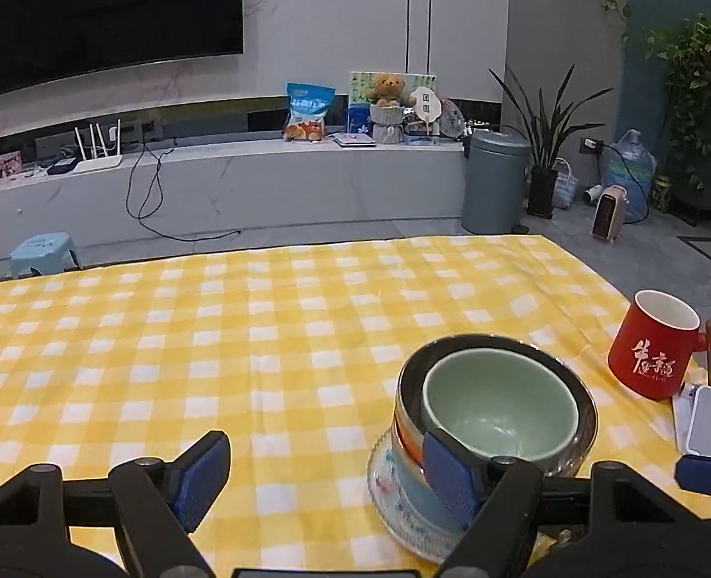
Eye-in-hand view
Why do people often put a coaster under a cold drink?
A coaster catches the moisture that drips off the glass, so it doesn't mark the table.
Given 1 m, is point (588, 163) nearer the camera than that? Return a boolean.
False
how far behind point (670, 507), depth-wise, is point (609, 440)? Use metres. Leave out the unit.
0.314
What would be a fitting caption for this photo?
A stack of bowls and a red mug sit on a yellow checked tablecloth in a living room.
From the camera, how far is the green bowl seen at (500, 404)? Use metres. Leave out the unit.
0.304
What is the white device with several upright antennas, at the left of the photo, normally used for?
Providing wireless internet
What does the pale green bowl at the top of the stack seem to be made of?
It seems to be made of glazed ceramic.
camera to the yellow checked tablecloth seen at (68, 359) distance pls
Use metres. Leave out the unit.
0.459
